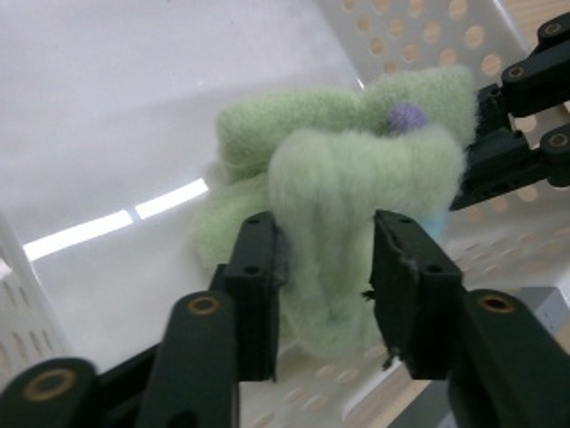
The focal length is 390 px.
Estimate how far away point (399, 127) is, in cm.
11.0
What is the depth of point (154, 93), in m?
0.18
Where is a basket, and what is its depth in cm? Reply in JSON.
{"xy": [75, 90], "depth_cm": 16.2}
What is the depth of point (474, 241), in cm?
20.6
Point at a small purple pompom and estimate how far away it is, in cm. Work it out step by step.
Location: (407, 120)
Endpoints: (387, 119), (426, 119)
Apparent size = 426 - 387 = 39 px
Physical size ≈ 1.1 cm
Distance from the camera = focal length × physical size / apparent size = 390 × 1.1 / 39 = 11.0 cm
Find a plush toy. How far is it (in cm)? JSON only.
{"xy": [382, 143], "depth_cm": 10.1}
